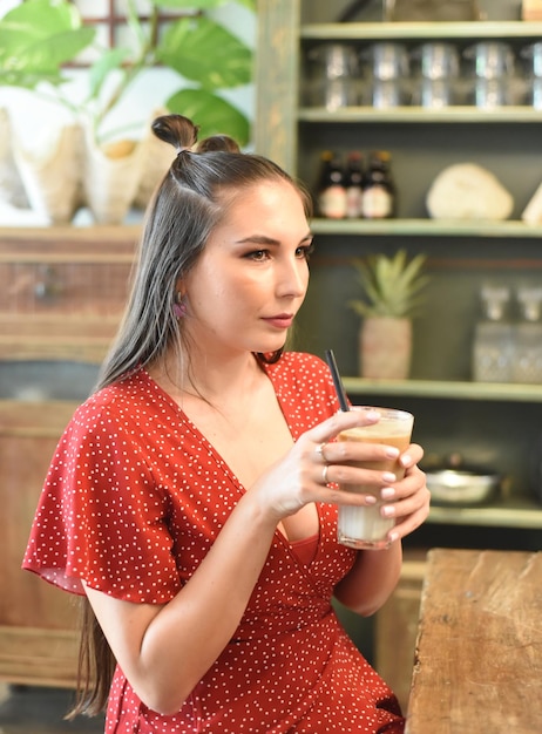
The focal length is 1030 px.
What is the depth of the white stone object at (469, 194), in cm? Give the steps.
Opposite edges: (426, 199), (513, 200)
True span ≈ 26.9 cm
Span in pixels = √((513 − 426)² + (200 − 199)²) = 87 px
Distance from the camera = focal length × true span ÷ span in pixels = 1030 × 26.9 ÷ 87 = 318.5 cm
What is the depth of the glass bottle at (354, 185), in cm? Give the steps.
Opposite edges: (354, 151), (354, 218)
True span ≈ 21.0 cm
Span in pixels = 218 − 151 = 67 px
Distance from the camera = focal length × true span ÷ span in pixels = 1030 × 21.0 ÷ 67 = 322.8 cm
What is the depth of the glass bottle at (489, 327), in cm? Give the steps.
Opposite edges: (495, 284), (491, 382)
True span ≈ 30.4 cm
Span in pixels = √((495 − 491)² + (382 − 284)²) = 98 px
Distance from the camera = focal length × true span ÷ span in pixels = 1030 × 30.4 ÷ 98 = 319.5 cm
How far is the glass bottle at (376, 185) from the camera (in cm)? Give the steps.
Opposite edges: (378, 150), (378, 219)
True span ≈ 21.4 cm
Span in pixels = 219 − 150 = 69 px
Distance from the camera = focal length × true span ÷ span in pixels = 1030 × 21.4 ÷ 69 = 319.4 cm
